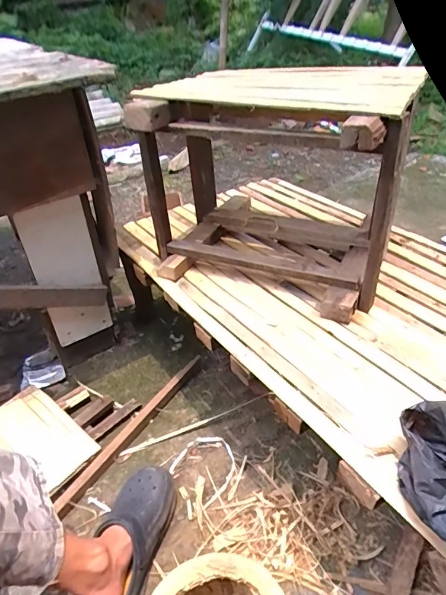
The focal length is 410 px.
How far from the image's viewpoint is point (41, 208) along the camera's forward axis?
2.978ft

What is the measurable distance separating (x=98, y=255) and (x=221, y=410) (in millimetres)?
514

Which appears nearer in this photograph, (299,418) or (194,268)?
(299,418)

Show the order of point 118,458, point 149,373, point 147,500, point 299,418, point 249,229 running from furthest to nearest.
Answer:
point 149,373, point 249,229, point 118,458, point 147,500, point 299,418

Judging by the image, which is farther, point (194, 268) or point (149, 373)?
point (149, 373)

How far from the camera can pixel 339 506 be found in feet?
2.767

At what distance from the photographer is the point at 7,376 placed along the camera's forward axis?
117.1 cm

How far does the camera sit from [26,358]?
1.191 meters

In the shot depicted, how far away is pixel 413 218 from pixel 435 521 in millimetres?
1734

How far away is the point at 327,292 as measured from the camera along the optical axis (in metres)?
0.814

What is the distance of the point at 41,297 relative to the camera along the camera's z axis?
0.991 m

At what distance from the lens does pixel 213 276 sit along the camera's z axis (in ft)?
3.229

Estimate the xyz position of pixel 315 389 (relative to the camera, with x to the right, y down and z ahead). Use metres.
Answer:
(0.151, 0.151, 0.670)

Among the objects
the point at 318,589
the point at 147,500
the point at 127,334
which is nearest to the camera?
the point at 318,589

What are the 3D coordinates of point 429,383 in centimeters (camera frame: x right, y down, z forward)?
(33.7, 14.1, 67.1)

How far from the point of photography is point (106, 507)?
34.94 inches

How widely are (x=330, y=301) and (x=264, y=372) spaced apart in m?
0.198

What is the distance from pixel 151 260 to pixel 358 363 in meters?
0.602

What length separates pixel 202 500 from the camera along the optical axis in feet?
2.865

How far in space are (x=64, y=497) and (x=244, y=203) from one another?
2.921ft

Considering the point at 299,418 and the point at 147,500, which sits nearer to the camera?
the point at 299,418

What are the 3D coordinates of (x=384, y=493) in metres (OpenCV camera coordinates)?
(0.210, 0.255, 0.535)

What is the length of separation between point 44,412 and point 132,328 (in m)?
0.390
